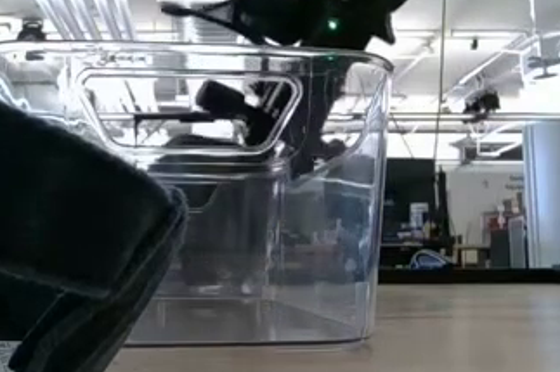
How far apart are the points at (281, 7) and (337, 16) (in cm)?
5.4
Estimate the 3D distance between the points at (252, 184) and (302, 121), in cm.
8.1
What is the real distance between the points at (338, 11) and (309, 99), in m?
0.082
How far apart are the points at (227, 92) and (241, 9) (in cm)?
9.3
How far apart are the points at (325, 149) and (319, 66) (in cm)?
8.8
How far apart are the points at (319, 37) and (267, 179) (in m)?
0.149
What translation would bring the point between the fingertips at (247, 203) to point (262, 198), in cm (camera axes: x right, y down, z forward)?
1.5, -0.5, -1.3
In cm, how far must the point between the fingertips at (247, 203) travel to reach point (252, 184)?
3.0
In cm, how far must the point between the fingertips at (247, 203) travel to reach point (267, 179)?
3.4
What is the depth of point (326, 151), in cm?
56.0
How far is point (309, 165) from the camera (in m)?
0.557
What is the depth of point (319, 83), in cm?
52.2
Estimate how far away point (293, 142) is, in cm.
56.6
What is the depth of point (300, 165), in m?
0.548
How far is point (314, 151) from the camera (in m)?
0.564
